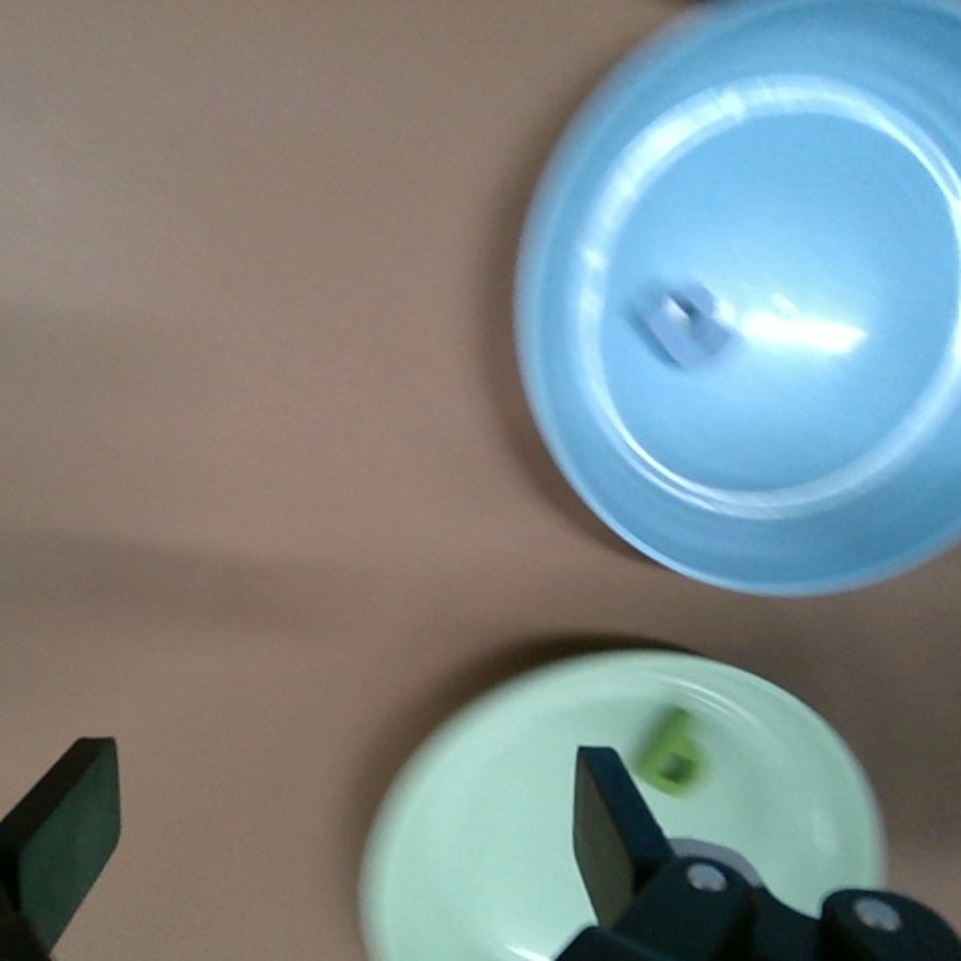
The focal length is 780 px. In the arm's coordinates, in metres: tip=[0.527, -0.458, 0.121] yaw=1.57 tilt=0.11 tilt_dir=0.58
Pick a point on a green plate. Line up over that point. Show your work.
Green plate: pixel (473, 879)
Spot straight below the gripper: (347, 597)
Offset right in the picture ≈ 0.045 m
Offset up in the picture ≈ -0.120 m
Picture right, in the arm's axes = (cos(yaw), sin(yaw)) = (cos(1.57), sin(1.57)) = (0.001, 1.000)
Picture up, in the arm's axes = (-sin(yaw), cos(yaw)) = (-1.000, 0.001)
Move = offset right × picture right + offset up × picture up = 0.045 × (0.001, 1.000) + (-0.120) × (-1.000, 0.001) = (0.120, 0.045) m
Goal = tip + move = (0.527, -0.458) + (0.120, 0.045) = (0.647, -0.413) m
Distance to move = √(0.120² + 0.045²) = 0.128 m
Lined up already (within 0.02 m)? 0.128 ≥ 0.02, so no
